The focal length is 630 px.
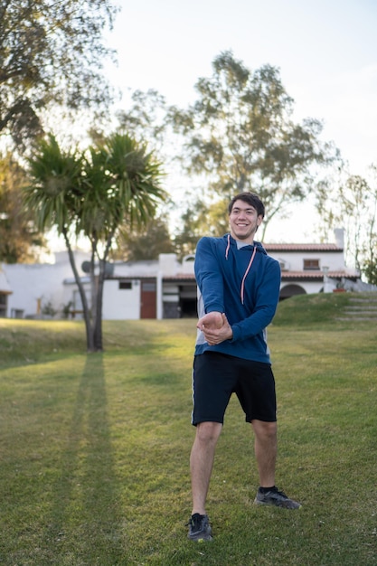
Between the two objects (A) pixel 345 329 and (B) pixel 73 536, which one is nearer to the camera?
(B) pixel 73 536

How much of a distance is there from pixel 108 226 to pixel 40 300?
21223 mm

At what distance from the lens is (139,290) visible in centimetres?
3331

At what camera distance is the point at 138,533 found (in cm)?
371

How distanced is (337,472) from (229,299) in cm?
169

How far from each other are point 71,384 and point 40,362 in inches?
154

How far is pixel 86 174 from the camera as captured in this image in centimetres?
1516

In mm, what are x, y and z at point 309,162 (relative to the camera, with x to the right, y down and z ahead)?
(6714, -6689, 34875)

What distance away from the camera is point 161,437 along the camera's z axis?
6.01 meters

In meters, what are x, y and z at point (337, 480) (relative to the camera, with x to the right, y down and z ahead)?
(1.04, 1.38, 4.41)

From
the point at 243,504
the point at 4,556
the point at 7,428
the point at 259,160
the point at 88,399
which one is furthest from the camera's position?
the point at 259,160

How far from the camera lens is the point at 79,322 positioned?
20.2 m

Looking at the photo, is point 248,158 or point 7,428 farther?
point 248,158

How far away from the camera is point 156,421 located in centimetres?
667

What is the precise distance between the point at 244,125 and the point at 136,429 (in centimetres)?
2953

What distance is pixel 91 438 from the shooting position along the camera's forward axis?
20.0ft

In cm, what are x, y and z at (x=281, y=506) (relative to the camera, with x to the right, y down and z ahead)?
(59, 141, 398)

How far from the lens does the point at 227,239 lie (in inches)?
156

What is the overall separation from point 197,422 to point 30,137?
10.8 meters

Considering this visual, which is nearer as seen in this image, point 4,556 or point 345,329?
point 4,556

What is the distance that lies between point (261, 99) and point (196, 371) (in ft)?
105

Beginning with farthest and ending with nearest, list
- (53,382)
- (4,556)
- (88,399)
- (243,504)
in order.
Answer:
(53,382) > (88,399) > (243,504) > (4,556)

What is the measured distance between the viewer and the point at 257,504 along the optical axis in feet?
13.2
